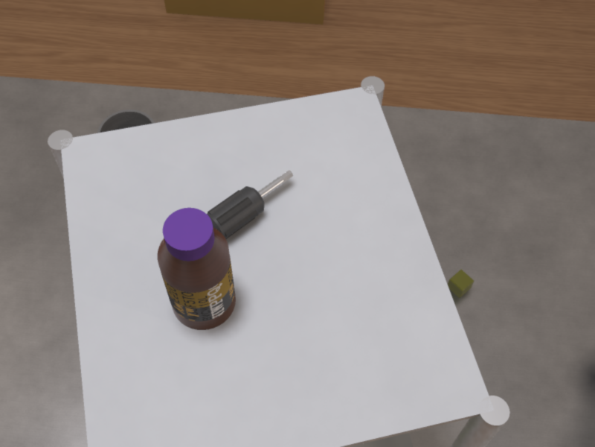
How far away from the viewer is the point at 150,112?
986 millimetres

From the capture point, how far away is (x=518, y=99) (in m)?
2.117

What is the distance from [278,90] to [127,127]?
50.81 inches

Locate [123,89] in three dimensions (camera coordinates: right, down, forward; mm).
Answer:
(-231, -178, 1006)

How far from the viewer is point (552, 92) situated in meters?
2.132

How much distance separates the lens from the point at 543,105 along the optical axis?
6.910ft

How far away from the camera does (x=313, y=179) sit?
0.594 m

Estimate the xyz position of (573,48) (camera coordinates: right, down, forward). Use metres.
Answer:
(0.811, -0.512, 2.219)

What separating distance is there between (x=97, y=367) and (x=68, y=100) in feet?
1.883

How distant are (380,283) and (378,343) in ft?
0.153

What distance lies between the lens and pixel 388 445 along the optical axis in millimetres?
760

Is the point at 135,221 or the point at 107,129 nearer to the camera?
the point at 135,221

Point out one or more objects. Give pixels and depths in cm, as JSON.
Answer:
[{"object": "block", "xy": [460, 283], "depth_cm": 83.9}, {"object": "screwdriver", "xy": [242, 206], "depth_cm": 55.2}]

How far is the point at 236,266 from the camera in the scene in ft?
1.816

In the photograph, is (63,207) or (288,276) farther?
(63,207)

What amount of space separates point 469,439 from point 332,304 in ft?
0.445

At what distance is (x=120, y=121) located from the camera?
0.859 metres

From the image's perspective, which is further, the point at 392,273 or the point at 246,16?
the point at 246,16
